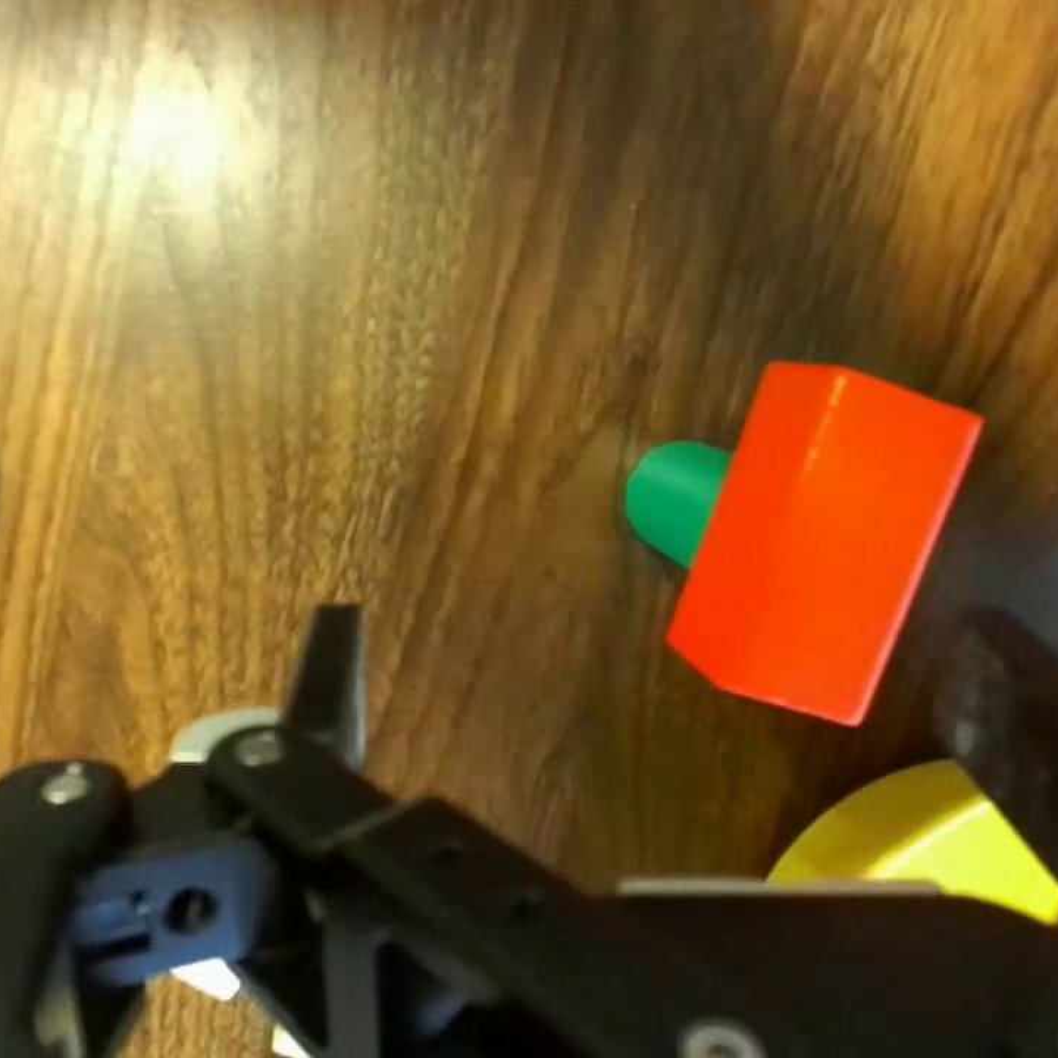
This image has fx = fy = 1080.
Determine the physical width of the red block. 3.9 centimetres
What would a ruler say the red block is, lengthwise? 6.0 centimetres
